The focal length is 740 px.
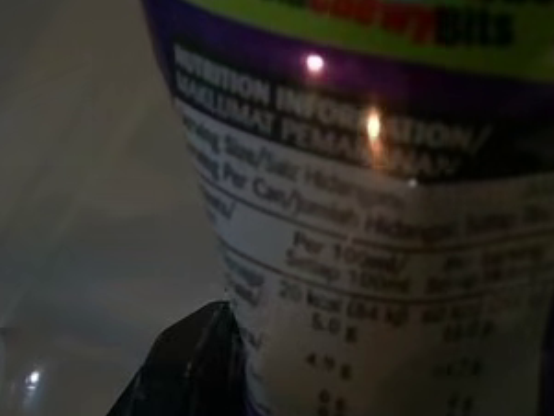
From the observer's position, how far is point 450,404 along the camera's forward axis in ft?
0.19

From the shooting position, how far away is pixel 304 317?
0.06 meters

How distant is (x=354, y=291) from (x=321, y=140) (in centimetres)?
1.2

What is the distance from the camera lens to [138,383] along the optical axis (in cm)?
7.6

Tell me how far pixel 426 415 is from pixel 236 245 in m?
0.02

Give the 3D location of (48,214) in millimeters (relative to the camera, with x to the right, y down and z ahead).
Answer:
(-80, 2, 262)

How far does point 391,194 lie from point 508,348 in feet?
0.05

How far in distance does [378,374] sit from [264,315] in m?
0.01

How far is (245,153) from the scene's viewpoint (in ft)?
0.18

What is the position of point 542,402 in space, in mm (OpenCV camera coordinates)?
(22, 16, 58)

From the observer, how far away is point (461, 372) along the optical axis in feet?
0.18

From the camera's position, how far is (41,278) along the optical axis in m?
0.27

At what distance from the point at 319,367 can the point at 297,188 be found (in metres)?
0.01

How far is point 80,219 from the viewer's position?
266 mm

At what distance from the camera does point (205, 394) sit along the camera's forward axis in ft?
0.24

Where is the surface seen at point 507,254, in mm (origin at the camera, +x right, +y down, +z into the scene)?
(17, 3, 53)

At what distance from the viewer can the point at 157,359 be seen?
78mm
